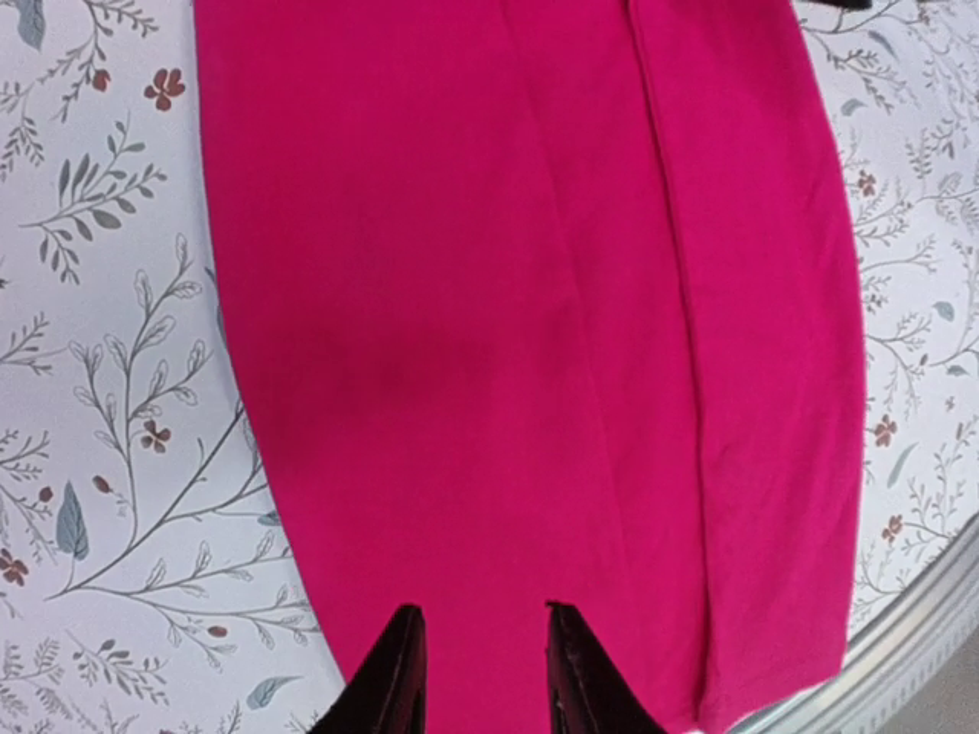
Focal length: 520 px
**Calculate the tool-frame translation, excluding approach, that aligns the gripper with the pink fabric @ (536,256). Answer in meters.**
Right 0.016 m and up 0.046 m

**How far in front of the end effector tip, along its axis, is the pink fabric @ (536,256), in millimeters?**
104 mm

